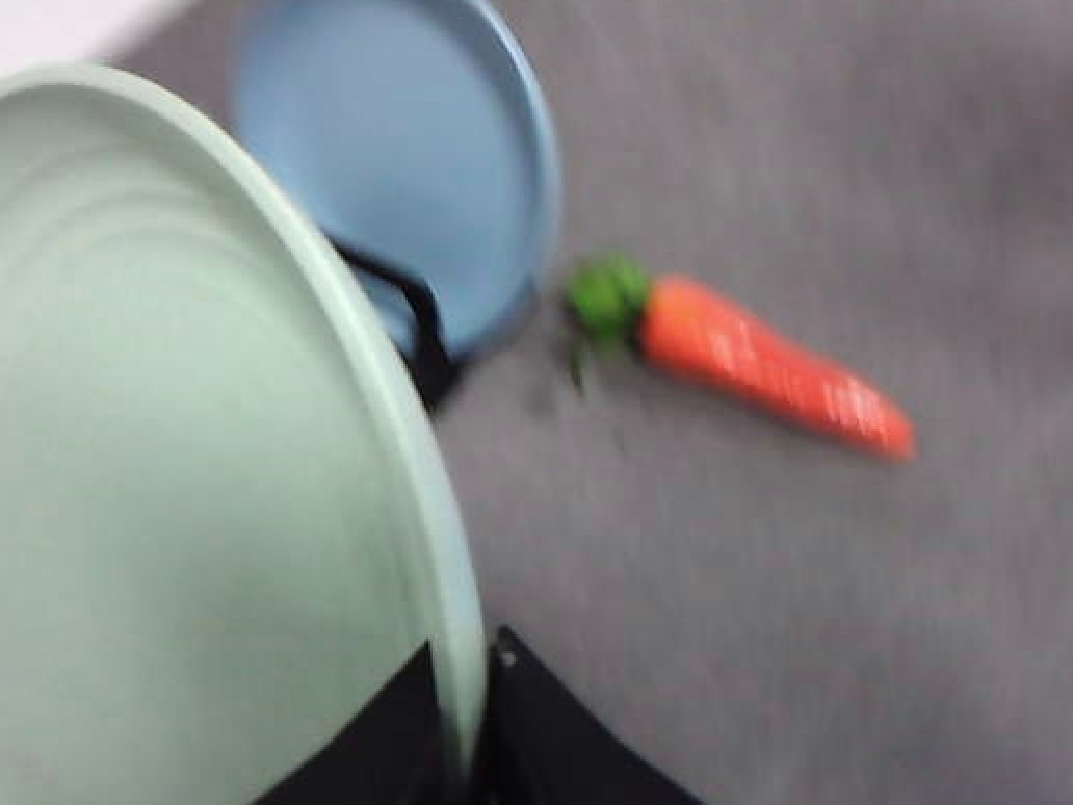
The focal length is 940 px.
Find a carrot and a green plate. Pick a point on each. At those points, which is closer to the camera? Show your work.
Carrot: at (687, 331), depth ~ 48.4 cm
Green plate: at (146, 529), depth ~ 17.5 cm
Depths: 17.5 < 48.4
Closer: green plate
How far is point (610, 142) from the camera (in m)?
0.62
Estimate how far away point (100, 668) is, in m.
0.19
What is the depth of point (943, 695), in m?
0.41
